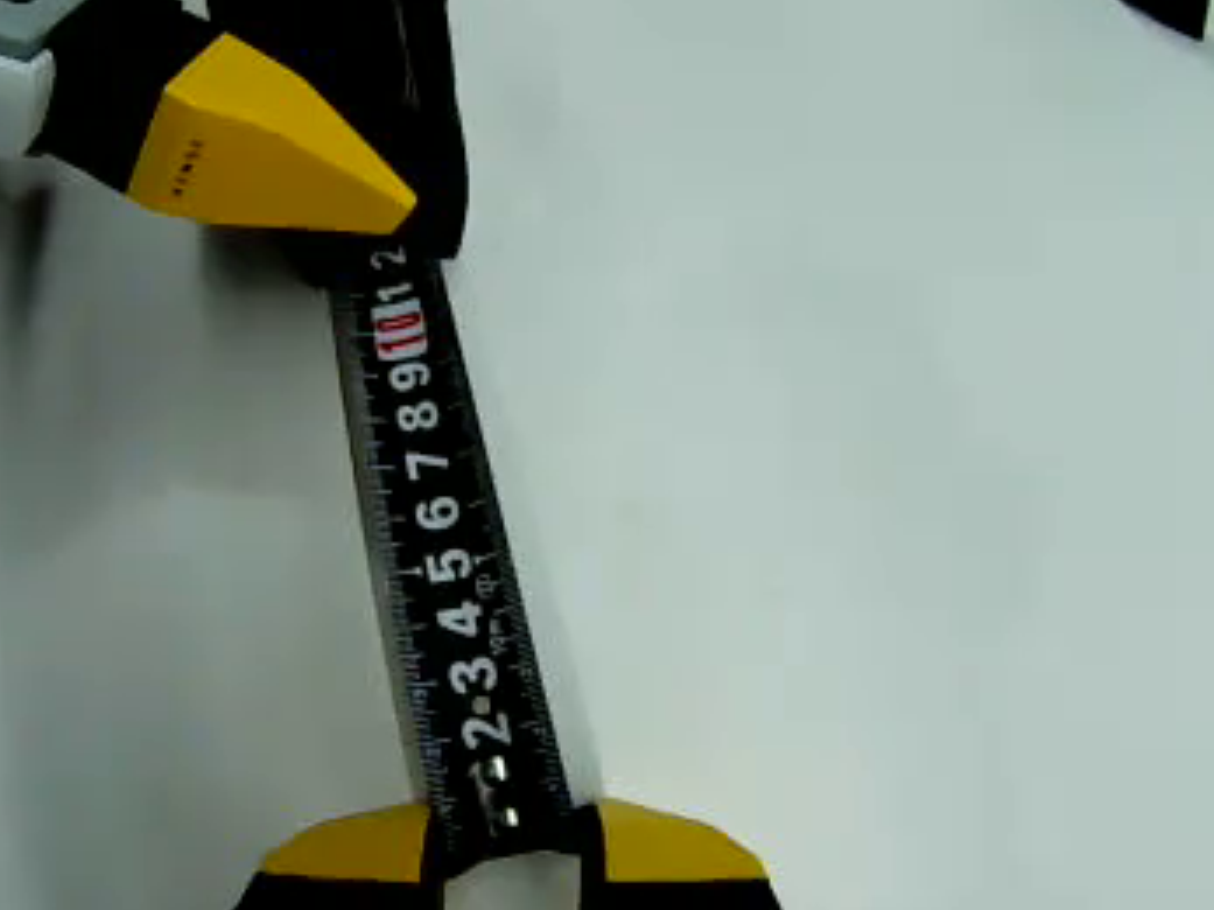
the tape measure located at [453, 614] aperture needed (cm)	2.3
